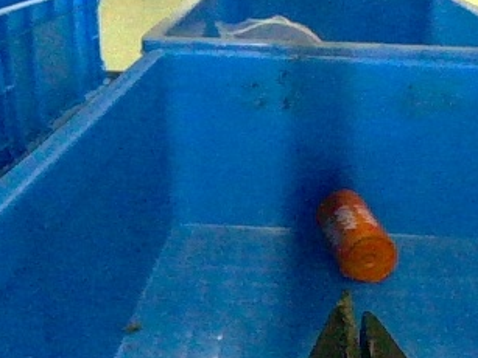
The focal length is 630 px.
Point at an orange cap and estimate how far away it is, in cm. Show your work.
Location: (362, 243)
Edges: (332, 249), (379, 225)
Span in pixels = √((379 - 332)² + (249 - 225)²) = 53 px
Actual span ≈ 4.1 cm
Distance = focal length · actual span / span in pixels = 630 · 4.1 / 53 = 48.7 cm
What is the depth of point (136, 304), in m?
0.450
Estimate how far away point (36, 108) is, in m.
0.735
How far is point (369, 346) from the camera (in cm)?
8.8
